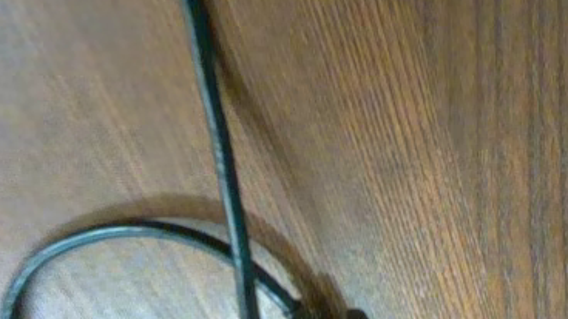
From the lens, pixel (540, 164) is about 151 millimetres away.
The estimated distance from pixel (13, 76) to pixel (88, 221) is 52 millimetres.
The camera sees pixel (266, 218) at a depth of 171 millimetres.
The estimated depth of pixel (88, 221) from the camera is 180 millimetres.
